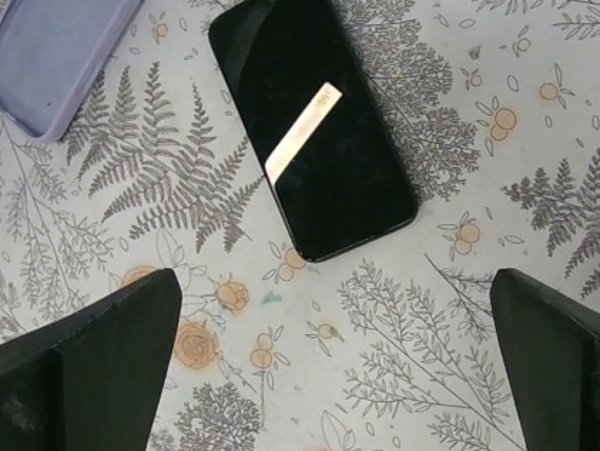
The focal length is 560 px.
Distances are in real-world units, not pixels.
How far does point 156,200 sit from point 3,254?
0.393 feet

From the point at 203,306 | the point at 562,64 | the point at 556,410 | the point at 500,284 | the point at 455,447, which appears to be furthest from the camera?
the point at 203,306

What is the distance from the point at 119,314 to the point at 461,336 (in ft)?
0.69

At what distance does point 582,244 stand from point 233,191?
18.7cm

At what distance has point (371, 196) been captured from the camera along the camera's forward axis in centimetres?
28.8

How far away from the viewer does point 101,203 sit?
0.35 m

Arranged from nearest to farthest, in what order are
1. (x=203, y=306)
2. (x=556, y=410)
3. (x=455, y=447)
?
(x=556, y=410), (x=455, y=447), (x=203, y=306)

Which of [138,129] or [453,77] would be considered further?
[138,129]

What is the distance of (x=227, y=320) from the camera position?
12.85 inches

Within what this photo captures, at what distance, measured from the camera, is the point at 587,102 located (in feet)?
0.85

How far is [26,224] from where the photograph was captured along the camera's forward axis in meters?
0.37

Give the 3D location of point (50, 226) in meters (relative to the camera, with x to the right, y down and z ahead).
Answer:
(-0.157, 0.000, 0.363)

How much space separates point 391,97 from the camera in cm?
29.0

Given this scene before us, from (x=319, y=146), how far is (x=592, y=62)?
0.461ft

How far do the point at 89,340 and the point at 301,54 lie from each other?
226 millimetres

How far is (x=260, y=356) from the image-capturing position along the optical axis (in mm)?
321

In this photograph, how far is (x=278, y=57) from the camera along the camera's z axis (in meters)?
0.30

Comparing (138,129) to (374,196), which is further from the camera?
(138,129)

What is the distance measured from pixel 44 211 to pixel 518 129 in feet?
0.95

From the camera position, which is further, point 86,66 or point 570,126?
point 86,66

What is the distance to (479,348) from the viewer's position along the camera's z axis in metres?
0.28

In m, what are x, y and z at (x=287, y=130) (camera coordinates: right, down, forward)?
(-0.007, -0.051, 0.300)

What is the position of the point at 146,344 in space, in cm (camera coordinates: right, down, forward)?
(-3.5, 2.7, 13.0)
